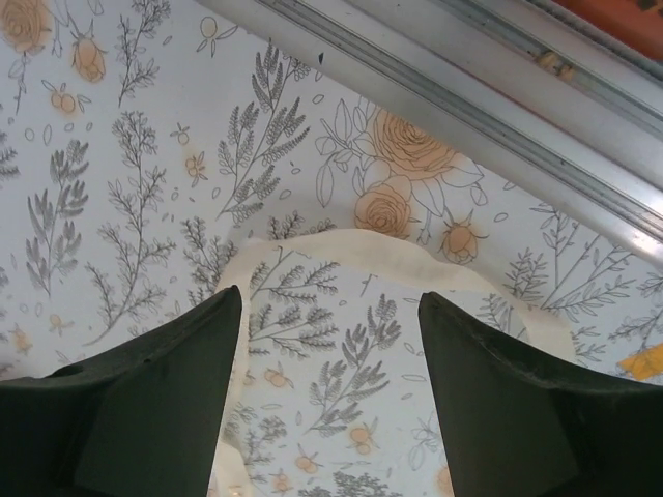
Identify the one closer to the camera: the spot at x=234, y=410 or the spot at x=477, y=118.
The spot at x=477, y=118.
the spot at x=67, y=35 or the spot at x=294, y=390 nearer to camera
The spot at x=67, y=35.
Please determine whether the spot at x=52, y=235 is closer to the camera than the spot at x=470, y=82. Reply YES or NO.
NO.
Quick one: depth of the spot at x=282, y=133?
Approximately 19.1cm.
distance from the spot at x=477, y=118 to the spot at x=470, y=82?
Approximately 1.7cm.
